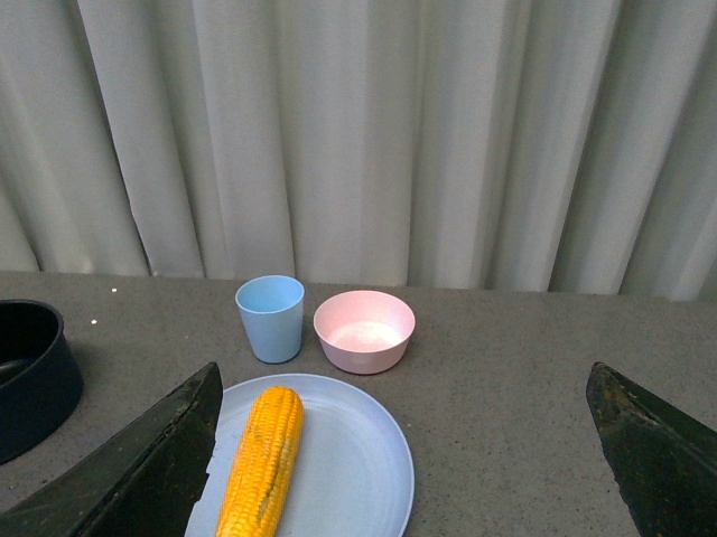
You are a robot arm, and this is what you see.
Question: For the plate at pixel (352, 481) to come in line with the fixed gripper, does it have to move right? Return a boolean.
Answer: True

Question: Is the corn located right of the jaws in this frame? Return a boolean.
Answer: False

